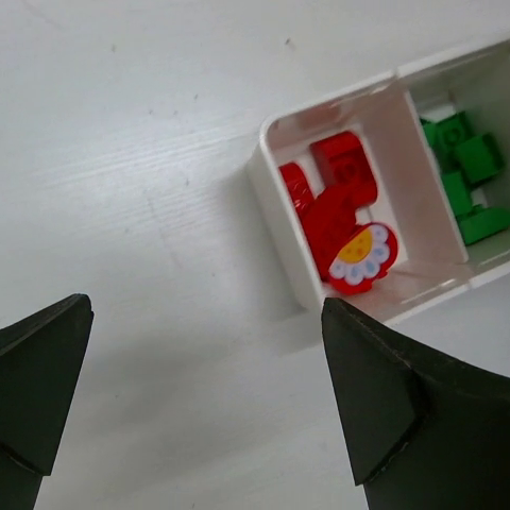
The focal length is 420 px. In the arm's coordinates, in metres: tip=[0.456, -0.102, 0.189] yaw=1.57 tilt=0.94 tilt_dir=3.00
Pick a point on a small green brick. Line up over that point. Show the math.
Small green brick: pixel (453, 181)
Going straight down, the gripper lands at: (171, 289)
Offset right in the picture ≈ 0.216 m
Offset up in the picture ≈ 0.085 m
Picture right, in the arm's axes = (cos(yaw), sin(yaw)) = (cos(1.57), sin(1.57)) = (0.001, 1.000)
Picture up, in the arm's axes = (-sin(yaw), cos(yaw)) = (-1.000, 0.001)
Move = offset right * picture right + offset up * picture up = 0.216 * (0.001, 1.000) + 0.085 * (-1.000, 0.001) = (-0.085, 0.216) m
New position = tip + move = (0.456, -0.102) + (-0.085, 0.216) = (0.371, 0.114) m
Distance to move = sqrt((-0.085)^2 + 0.216^2) = 0.232 m
Lined up already (within 0.02 m)? 0.232 >= 0.02, so no
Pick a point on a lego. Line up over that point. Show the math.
Lego: pixel (339, 154)
Going straight down, the gripper lands at: (171, 289)
Offset right in the picture ≈ 0.123 m
Offset up in the picture ≈ 0.103 m
Picture right, in the arm's axes = (cos(yaw), sin(yaw)) = (cos(1.57), sin(1.57)) = (0.001, 1.000)
Picture up, in the arm's axes = (-sin(yaw), cos(yaw)) = (-1.000, 0.001)
Move = offset right * picture right + offset up * picture up = 0.123 * (0.001, 1.000) + 0.103 * (-1.000, 0.001) = (-0.103, 0.123) m
New position = tip + move = (0.456, -0.102) + (-0.103, 0.123) = (0.353, 0.021) m
Distance to move = sqrt((-0.103)^2 + 0.123^2) = 0.160 m
Lined up already (within 0.02 m)? 0.160 >= 0.02, so no
